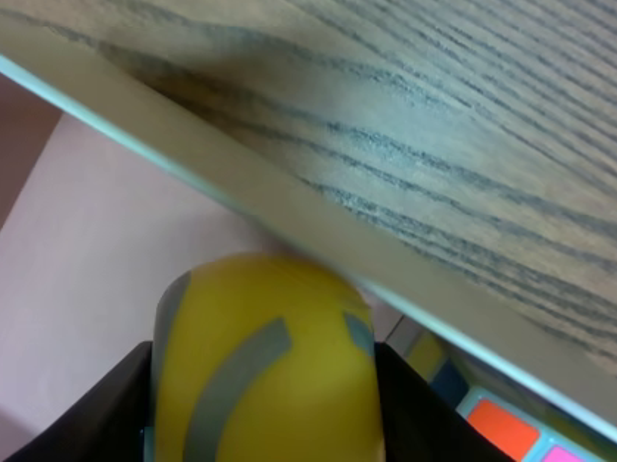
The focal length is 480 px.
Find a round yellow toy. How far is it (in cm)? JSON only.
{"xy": [267, 393], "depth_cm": 7.5}
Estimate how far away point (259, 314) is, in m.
0.081
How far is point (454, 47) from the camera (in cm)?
14.8
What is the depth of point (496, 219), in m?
0.153
